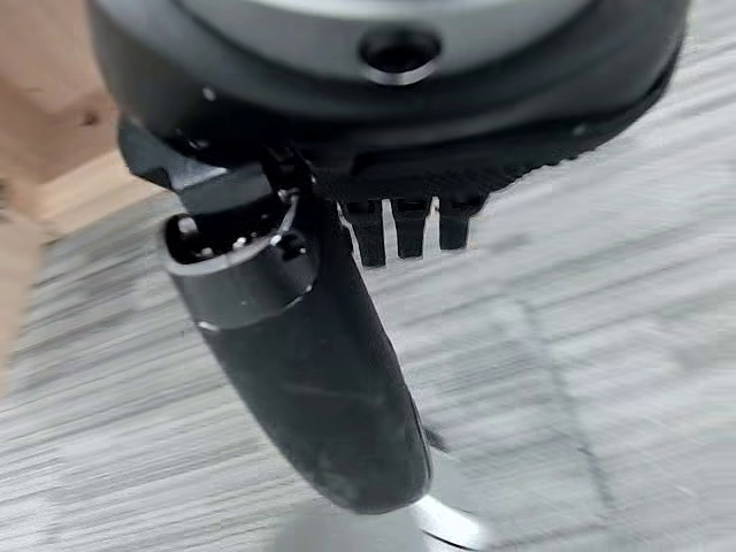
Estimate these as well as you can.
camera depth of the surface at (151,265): 82.4 centimeters.
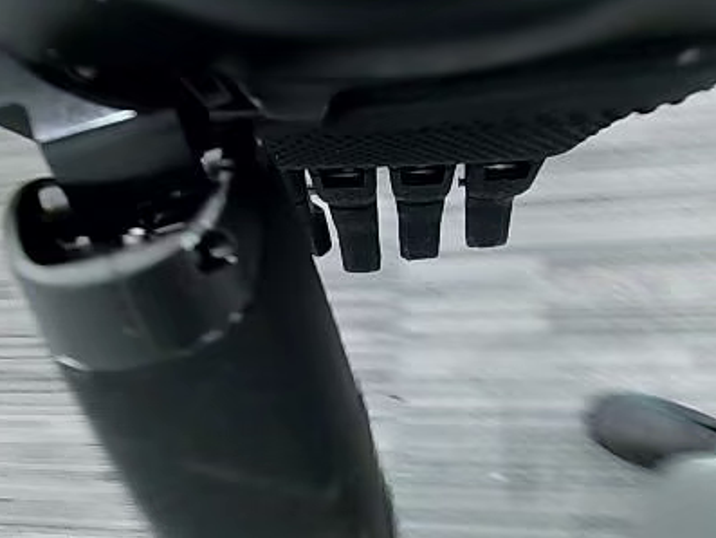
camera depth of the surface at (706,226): 59.6 centimeters.
